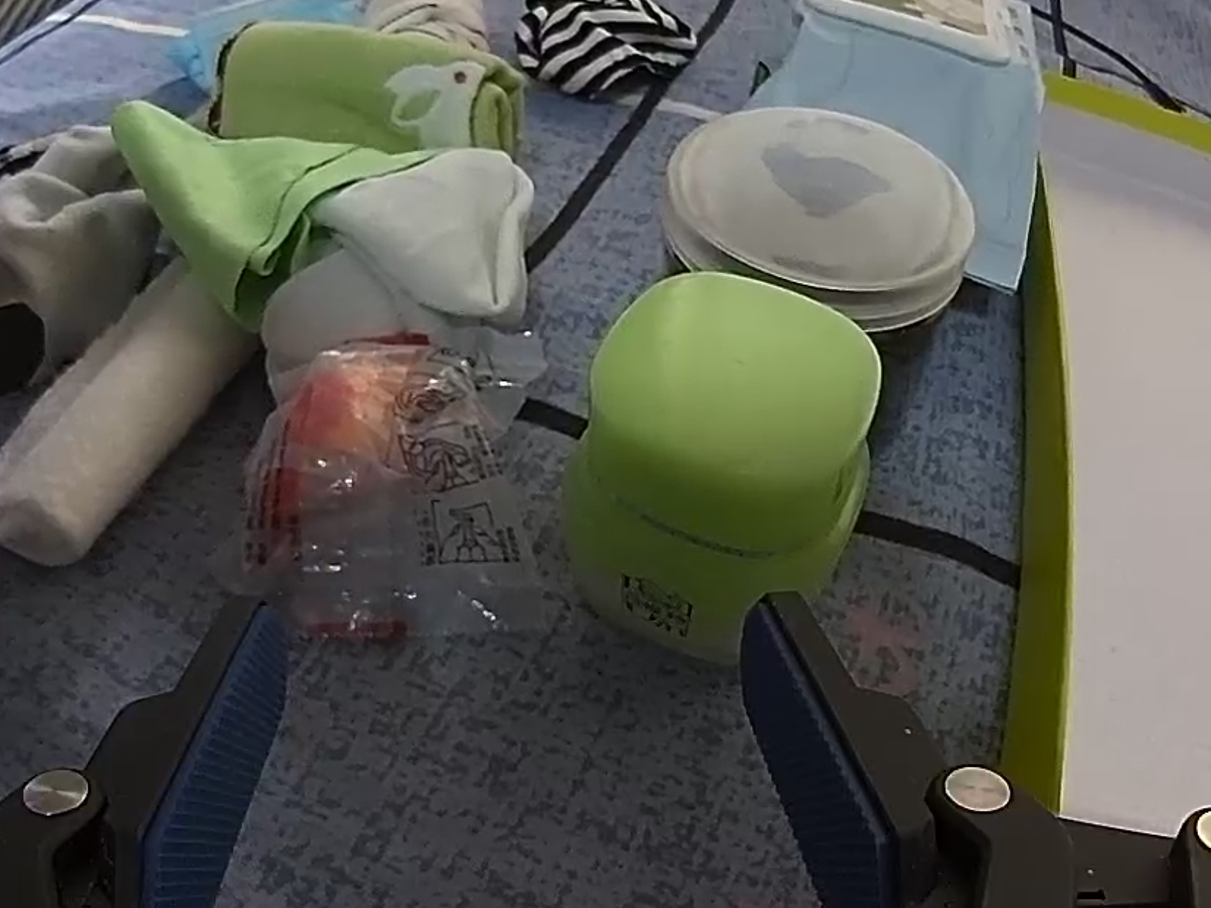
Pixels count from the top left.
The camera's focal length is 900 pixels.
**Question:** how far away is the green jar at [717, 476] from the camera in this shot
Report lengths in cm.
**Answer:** 13.4 cm

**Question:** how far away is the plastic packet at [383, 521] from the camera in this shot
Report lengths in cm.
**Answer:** 17.6 cm

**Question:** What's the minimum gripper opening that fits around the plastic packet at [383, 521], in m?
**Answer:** 0.054 m

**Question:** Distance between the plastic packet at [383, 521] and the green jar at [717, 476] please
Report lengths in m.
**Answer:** 0.072 m

